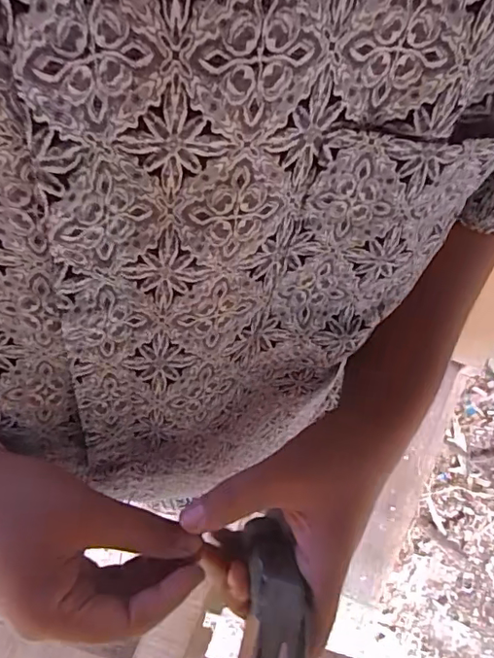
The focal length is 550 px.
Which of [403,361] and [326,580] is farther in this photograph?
[403,361]

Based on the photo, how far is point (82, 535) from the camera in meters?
0.264

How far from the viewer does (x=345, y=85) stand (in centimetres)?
18.4

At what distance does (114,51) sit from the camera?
6.52 inches

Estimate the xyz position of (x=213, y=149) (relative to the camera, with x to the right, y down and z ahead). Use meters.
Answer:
(-0.011, -0.056, 0.188)

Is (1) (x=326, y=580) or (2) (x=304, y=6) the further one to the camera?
(1) (x=326, y=580)

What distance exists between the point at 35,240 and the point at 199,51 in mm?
87

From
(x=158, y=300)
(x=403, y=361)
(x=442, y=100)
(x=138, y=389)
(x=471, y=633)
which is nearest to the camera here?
(x=442, y=100)

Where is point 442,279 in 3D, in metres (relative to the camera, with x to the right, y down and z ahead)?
(0.117, -0.027, 0.331)

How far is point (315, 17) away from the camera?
0.165 meters

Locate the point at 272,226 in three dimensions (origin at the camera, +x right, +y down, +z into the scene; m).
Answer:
(0.010, -0.037, 0.216)

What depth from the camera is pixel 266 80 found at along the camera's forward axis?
0.562ft

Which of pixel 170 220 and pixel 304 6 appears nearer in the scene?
pixel 304 6

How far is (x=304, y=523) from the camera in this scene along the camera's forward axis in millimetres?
283

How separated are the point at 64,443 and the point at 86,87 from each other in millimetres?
187

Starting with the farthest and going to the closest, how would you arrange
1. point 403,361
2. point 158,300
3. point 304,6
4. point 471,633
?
point 471,633
point 403,361
point 158,300
point 304,6

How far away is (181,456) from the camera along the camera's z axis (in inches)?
12.43

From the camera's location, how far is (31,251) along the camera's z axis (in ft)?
0.686

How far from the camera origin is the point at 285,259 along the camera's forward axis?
23.6 cm

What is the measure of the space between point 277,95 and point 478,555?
4.186 ft

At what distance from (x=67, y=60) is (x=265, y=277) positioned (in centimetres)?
10.9

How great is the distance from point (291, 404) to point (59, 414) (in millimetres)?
140

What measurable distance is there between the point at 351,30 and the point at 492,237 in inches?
7.85
